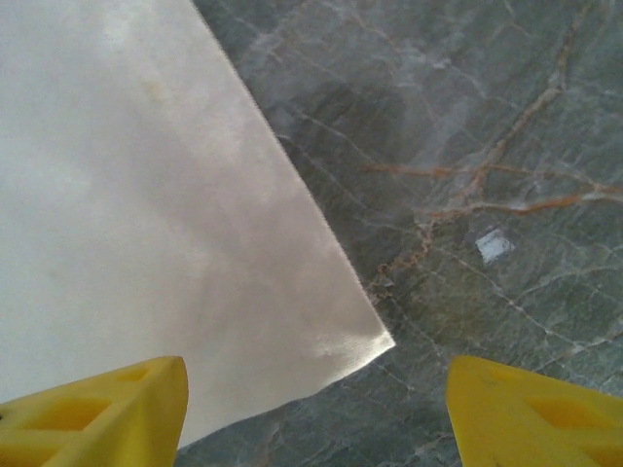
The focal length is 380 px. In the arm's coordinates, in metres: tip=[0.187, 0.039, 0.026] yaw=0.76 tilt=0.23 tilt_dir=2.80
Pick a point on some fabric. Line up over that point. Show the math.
Fabric: pixel (163, 229)
Spot straight below the gripper: (322, 338)
Offset right in the picture ≈ -0.044 m
Offset up in the picture ≈ 0.032 m
Picture right, in the arm's axes = (cos(yaw), sin(yaw)) = (cos(0.76), sin(0.76)) = (0.725, 0.689)
Picture up, in the arm's axes = (-sin(yaw), cos(yaw)) = (-0.689, 0.725)
Move = offset right * picture right + offset up * picture up = -0.044 * (0.725, 0.689) + 0.032 * (-0.689, 0.725) = (-0.054, -0.007) m
Target = tip + move = (0.187, 0.039) + (-0.054, -0.007) = (0.133, 0.032) m
Length of the move = sqrt((-0.054)^2 + (-0.007)^2) = 0.054 m
Already lined up (within 0.02 m)? 0.054 >= 0.02, so no
